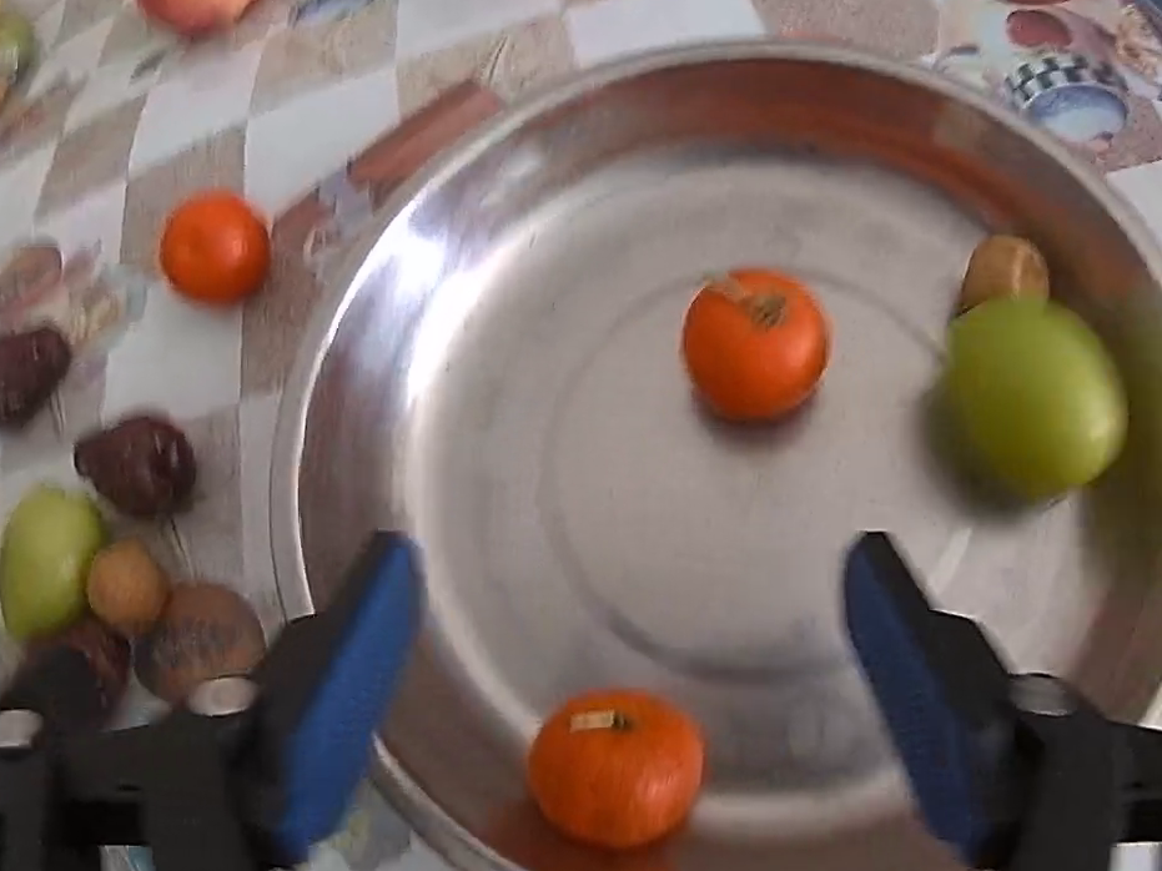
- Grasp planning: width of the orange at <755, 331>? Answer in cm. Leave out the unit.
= 3.5
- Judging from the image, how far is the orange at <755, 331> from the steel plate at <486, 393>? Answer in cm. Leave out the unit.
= 7.9
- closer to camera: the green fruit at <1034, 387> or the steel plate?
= green fruit
